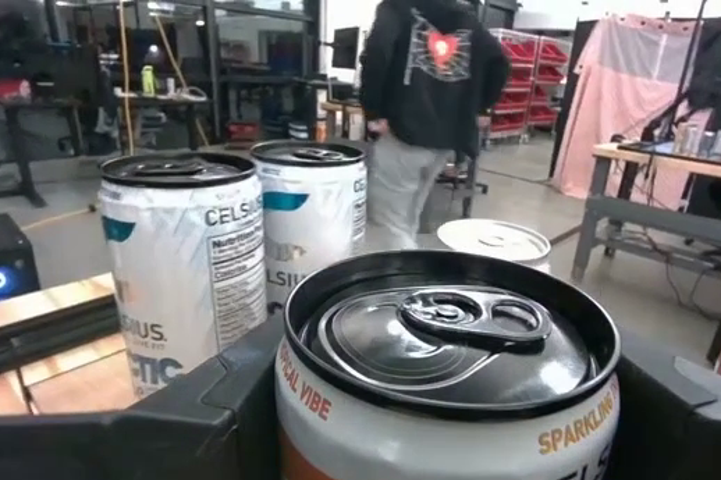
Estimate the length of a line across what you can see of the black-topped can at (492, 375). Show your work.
Real size ~ 5.0 cm
Opposite edges: (277, 374), (614, 376)
Size in pixels = sqrt((614 - 277)**2 + (376 - 374)**2) = 337 px
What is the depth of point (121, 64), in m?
3.43
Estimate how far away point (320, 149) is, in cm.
22.7
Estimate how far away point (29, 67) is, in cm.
300.7
